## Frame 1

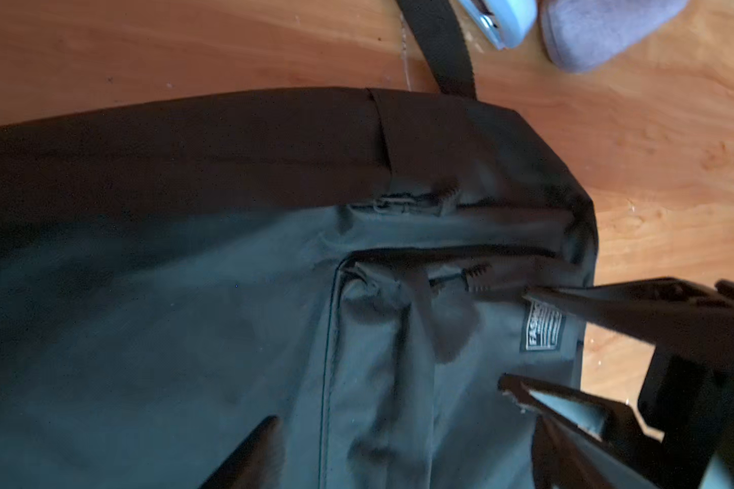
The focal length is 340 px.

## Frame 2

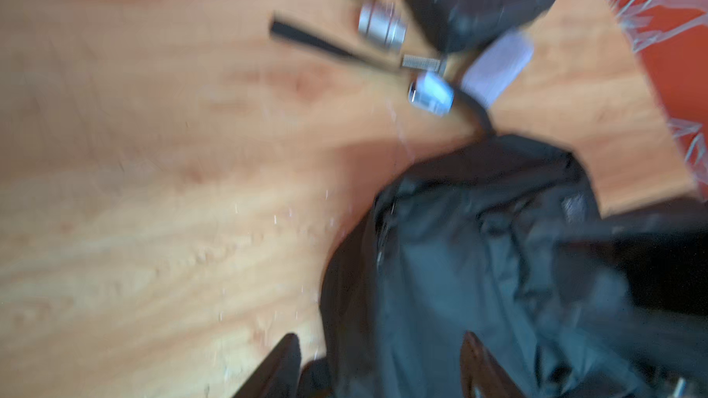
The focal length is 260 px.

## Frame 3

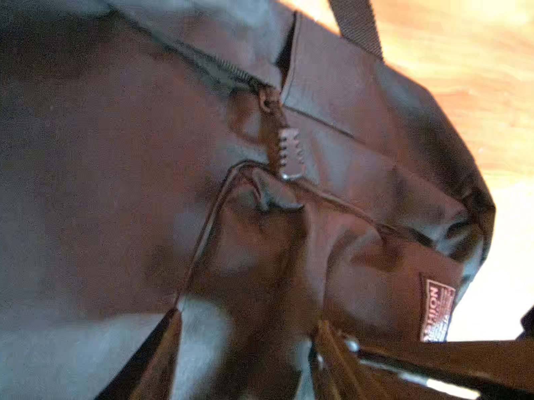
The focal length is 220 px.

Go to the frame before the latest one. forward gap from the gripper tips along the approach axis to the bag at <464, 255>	19.7 cm.
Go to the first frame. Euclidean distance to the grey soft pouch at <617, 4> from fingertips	30.1 cm.
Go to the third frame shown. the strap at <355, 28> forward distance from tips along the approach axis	12.1 cm.
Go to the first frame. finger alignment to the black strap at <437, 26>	Right 2.6 cm, up 10.6 cm.
